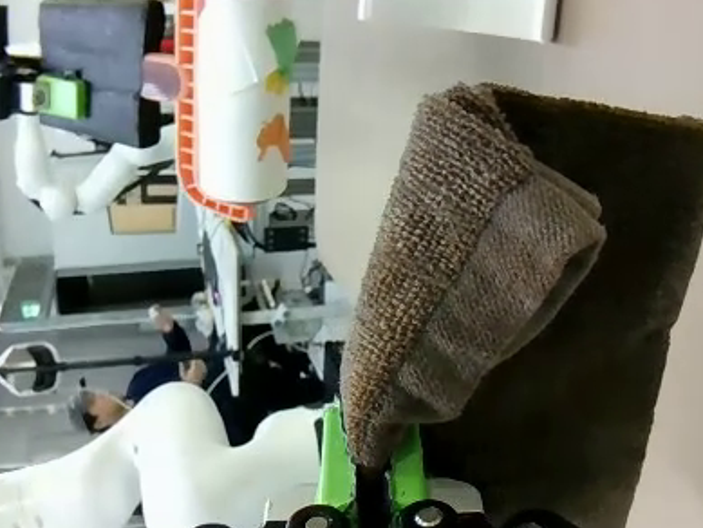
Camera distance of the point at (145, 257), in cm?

571.9 cm.

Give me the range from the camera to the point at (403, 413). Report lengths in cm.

11.8 cm.

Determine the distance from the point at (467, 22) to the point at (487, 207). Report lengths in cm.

28.6 cm.

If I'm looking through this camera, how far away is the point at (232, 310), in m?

2.242 m.

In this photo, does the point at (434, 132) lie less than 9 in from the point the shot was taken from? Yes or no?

Yes.

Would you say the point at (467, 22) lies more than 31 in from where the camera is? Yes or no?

No.

